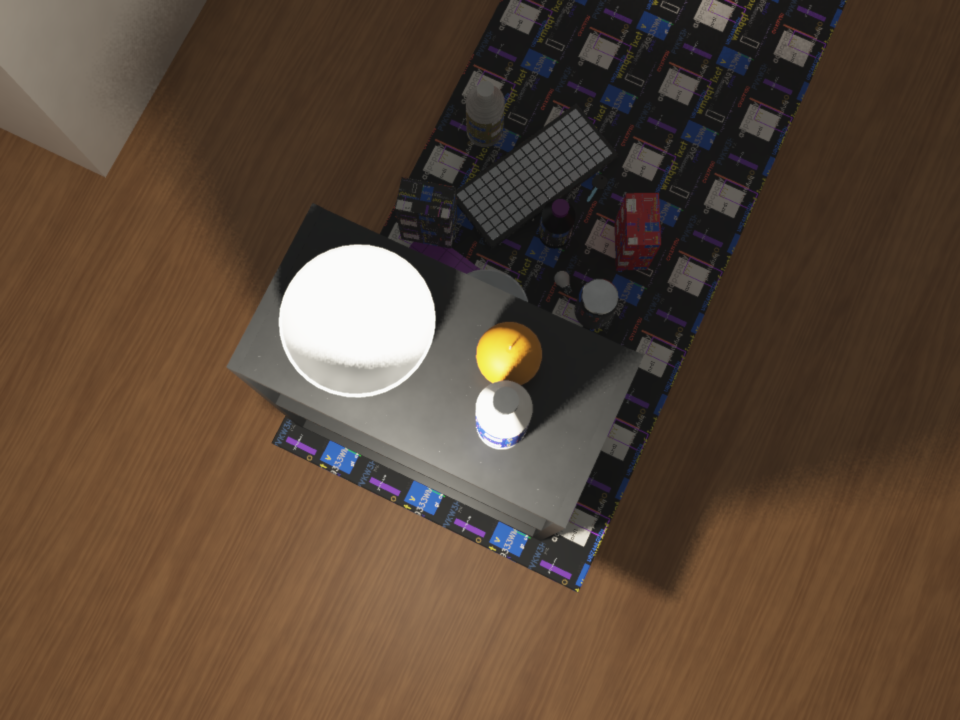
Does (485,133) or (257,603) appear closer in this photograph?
(485,133)

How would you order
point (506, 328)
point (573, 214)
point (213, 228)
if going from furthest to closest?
point (213, 228), point (573, 214), point (506, 328)

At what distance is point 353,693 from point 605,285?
130.0cm

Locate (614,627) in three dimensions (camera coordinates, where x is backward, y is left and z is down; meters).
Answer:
(-2.715, -0.328, 0.651)

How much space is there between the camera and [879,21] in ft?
9.895

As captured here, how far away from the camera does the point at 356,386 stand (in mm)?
1420

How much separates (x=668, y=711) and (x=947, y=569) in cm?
77.4

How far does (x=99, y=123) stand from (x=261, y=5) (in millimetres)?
573

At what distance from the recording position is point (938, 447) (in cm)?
280.0

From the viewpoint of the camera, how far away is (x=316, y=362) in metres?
1.431

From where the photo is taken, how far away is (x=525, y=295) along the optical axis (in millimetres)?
2008

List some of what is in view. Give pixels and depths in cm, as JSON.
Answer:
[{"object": "bottle", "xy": [556, 223], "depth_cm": 195.8}]

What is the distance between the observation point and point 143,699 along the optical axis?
8.793ft

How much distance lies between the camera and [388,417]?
56.65 inches

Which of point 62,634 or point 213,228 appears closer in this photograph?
point 62,634

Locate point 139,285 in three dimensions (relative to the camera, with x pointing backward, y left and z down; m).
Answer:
(-2.872, 0.877, -0.192)

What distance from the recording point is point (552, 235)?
1.999 m

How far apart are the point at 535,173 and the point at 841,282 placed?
1155 millimetres
